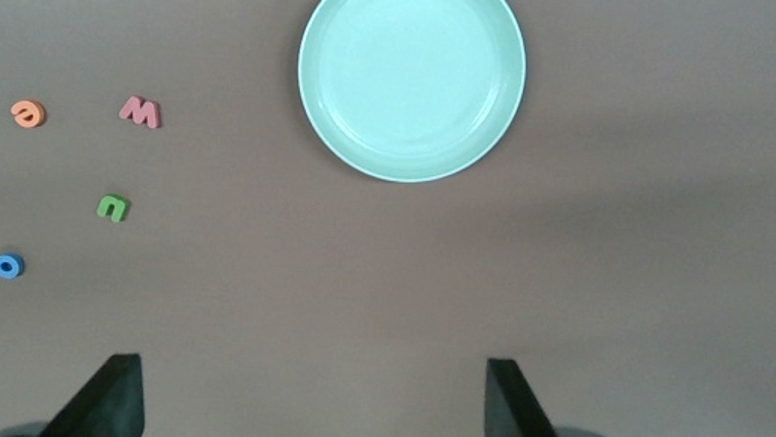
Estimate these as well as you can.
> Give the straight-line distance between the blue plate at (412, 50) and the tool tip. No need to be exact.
I estimate 0.40 m.
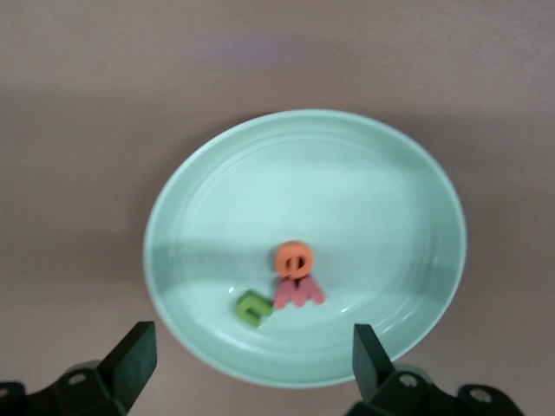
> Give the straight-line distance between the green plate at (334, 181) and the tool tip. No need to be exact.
I estimate 0.10 m.
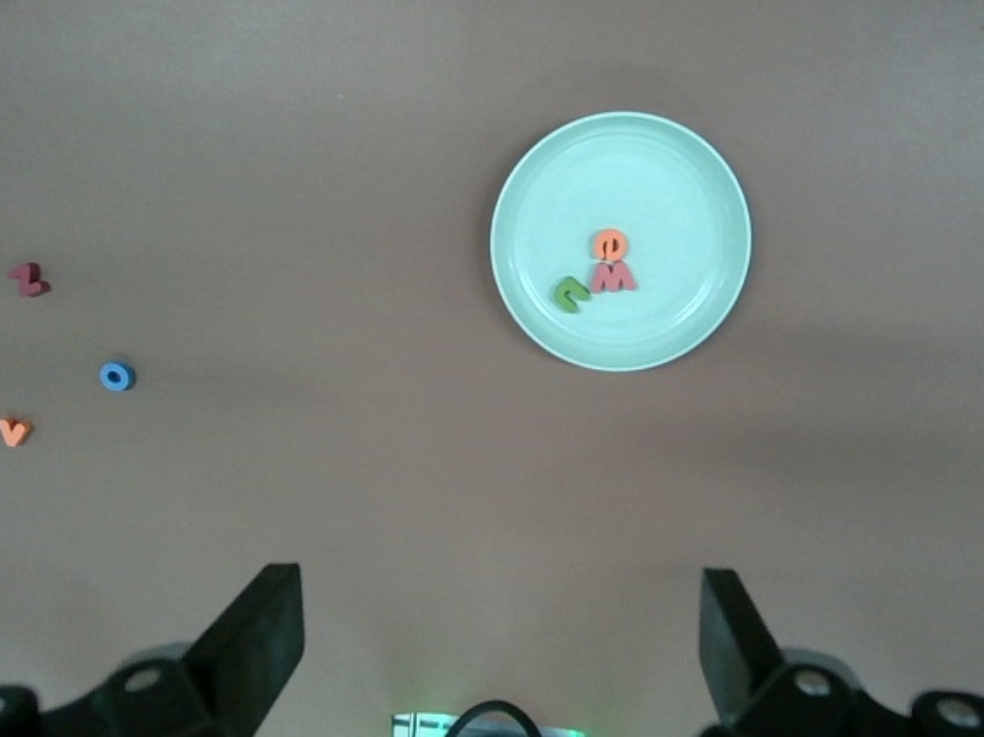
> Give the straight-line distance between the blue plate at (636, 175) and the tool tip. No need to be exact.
I estimate 0.41 m.
